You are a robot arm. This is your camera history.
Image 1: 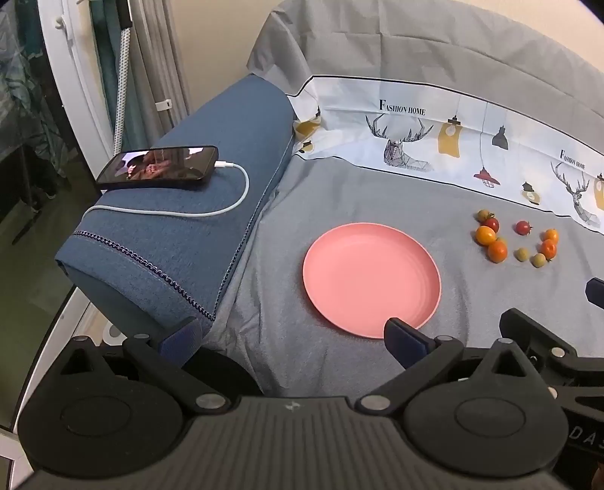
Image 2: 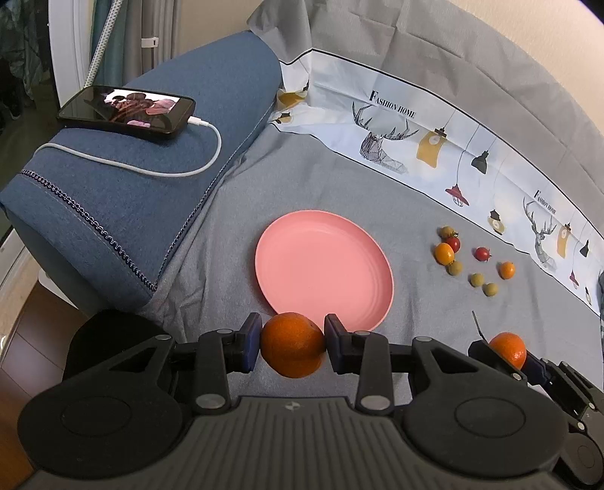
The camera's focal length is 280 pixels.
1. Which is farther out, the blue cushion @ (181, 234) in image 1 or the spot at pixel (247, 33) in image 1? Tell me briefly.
The spot at pixel (247, 33) in image 1, by depth.
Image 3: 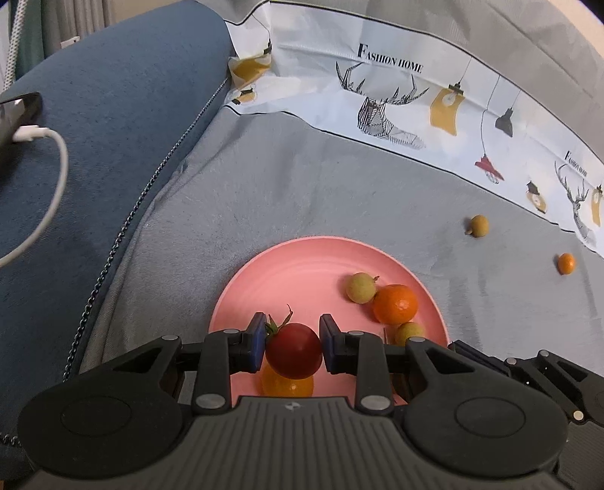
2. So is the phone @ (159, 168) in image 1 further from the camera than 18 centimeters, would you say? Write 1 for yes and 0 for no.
1
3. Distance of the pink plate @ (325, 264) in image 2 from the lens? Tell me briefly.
Approximately 39.2 centimeters.
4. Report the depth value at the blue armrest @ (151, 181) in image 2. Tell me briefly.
Depth: 23.4 centimeters.
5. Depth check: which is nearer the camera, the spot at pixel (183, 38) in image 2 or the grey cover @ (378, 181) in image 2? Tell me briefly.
The grey cover @ (378, 181) in image 2, by the look of it.
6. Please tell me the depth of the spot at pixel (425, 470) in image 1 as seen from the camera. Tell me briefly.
Somewhere near 3.6 centimeters.
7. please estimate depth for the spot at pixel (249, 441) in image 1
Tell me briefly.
Close to 4.5 centimeters.
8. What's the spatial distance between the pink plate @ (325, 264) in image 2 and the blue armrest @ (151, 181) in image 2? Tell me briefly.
Roughly 25.2 centimeters in a straight line.
